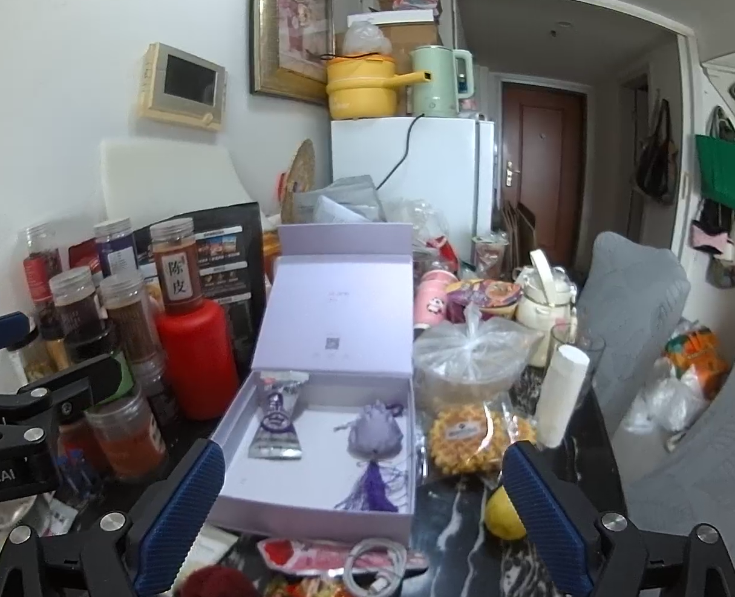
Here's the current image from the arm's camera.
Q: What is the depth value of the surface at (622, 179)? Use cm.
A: 252.9 cm
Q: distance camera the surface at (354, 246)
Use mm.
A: 615 mm
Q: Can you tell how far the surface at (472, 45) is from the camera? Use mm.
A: 2471 mm
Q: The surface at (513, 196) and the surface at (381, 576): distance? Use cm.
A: 396.7 cm
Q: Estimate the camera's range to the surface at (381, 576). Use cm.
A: 24.2 cm
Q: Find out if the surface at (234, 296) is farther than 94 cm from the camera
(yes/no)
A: no
